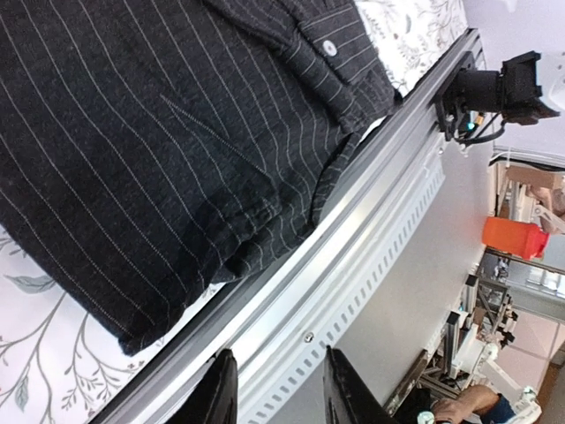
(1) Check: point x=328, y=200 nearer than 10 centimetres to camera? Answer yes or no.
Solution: No.
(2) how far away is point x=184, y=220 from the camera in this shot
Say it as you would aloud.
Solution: Fifteen centimetres.
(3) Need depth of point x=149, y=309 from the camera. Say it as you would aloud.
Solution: Fourteen centimetres.
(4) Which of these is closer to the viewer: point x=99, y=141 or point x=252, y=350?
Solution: Point x=99, y=141.
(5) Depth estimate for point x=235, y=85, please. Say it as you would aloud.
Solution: Fifteen centimetres.
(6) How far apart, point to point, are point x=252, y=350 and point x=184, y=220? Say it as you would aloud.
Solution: Twelve centimetres.
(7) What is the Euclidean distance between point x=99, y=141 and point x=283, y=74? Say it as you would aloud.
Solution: Eleven centimetres.
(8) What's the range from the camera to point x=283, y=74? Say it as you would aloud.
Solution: Seventeen centimetres.
